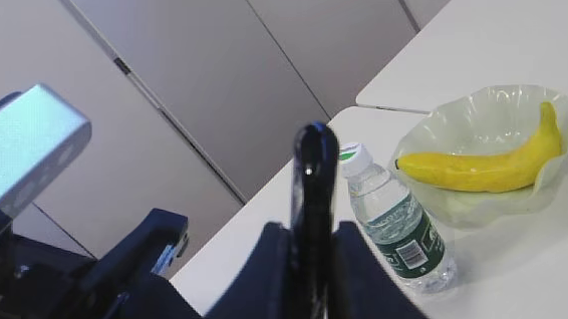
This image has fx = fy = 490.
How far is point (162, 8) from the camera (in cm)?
128.4
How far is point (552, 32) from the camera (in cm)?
75.6
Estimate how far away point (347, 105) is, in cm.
165.8
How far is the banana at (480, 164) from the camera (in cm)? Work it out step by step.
True size ≈ 15.4 cm
Endpoints: (430, 184), (560, 135)
Size in pixels = √((560 − 430)² + (184 − 135)²) = 139 px
Distance = focal length × true size / size in pixels = 490 × 15.4 / 139 = 54.3 cm
